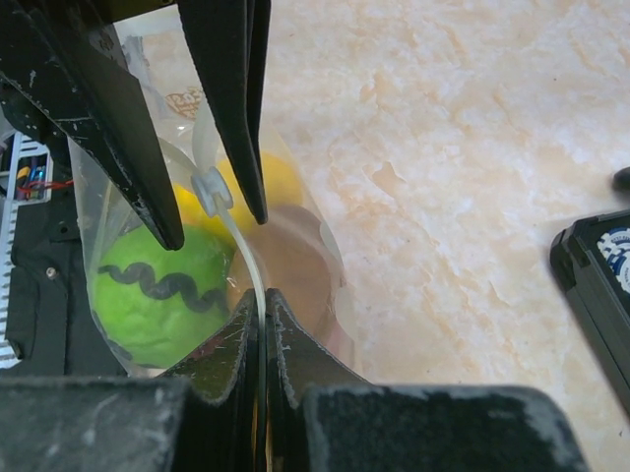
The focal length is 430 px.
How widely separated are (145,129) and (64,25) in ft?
0.14

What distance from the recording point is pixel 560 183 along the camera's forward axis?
0.45 meters

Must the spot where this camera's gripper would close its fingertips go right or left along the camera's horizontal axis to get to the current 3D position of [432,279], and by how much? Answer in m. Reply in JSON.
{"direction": "right", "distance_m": 0.122}

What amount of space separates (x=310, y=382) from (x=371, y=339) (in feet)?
0.98

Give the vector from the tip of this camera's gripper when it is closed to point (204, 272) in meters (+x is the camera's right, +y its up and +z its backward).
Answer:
(-0.035, 0.004, -0.050)

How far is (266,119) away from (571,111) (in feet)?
1.10

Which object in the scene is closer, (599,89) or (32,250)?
(32,250)

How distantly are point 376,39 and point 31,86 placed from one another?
49.2 cm

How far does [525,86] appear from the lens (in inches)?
19.82

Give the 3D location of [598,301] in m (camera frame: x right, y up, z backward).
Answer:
(0.222, -0.052, -0.355)

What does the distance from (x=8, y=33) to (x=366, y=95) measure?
430mm

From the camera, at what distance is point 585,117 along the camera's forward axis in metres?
0.49

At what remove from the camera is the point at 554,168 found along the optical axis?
456 millimetres

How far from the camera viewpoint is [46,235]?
371 mm

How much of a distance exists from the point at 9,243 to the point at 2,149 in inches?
4.50

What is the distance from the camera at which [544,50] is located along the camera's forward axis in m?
0.53

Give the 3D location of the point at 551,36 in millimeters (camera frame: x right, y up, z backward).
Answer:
(285, 242, -542)

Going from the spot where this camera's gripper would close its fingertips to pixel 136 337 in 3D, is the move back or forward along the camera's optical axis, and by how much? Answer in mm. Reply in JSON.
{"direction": "forward", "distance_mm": 45}

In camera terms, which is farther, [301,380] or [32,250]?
[32,250]

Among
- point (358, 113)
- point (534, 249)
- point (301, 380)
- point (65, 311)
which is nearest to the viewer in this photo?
point (301, 380)

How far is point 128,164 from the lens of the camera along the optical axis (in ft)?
0.38

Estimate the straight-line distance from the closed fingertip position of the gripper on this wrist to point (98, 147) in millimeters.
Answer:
72

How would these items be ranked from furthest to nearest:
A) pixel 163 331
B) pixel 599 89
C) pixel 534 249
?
1. pixel 599 89
2. pixel 534 249
3. pixel 163 331

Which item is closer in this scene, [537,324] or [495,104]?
[537,324]

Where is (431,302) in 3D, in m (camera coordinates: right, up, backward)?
(0.101, -0.058, -0.382)

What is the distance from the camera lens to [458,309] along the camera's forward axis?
382mm

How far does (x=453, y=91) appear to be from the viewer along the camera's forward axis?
492 mm
